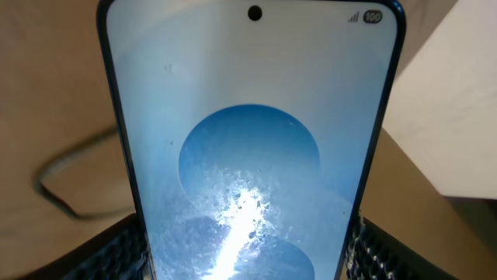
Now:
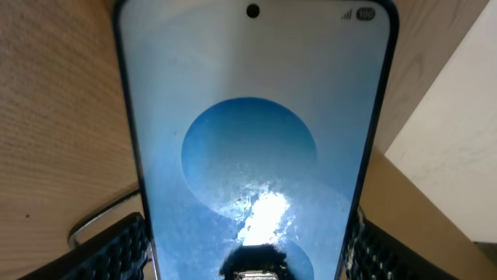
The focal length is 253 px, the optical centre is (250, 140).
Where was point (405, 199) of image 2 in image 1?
[387, 157]
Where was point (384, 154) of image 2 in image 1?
hidden
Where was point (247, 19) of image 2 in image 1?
moved
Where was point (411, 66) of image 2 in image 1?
[414, 9]
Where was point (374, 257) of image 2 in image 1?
on the gripper
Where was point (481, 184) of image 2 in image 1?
[461, 142]
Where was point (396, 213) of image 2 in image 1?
[377, 170]
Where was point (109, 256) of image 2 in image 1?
on the gripper
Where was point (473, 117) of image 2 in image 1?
[466, 73]
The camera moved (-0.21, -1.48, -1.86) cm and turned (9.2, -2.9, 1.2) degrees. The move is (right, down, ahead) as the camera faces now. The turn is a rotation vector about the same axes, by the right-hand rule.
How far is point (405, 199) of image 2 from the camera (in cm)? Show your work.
Match in image 1: (387, 157)
Lens distortion: small
Corrected for the turn = (387, 157) rotated by (-9.2, 2.9, -1.2) degrees = (408, 197)
Parallax in x = 408 − 405 = 3 px, too small to triangulate
Estimated depth ≈ 85.1 cm
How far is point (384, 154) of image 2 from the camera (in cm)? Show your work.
Match in image 1: hidden, so can't triangulate
Estimated depth ≈ 92.0 cm
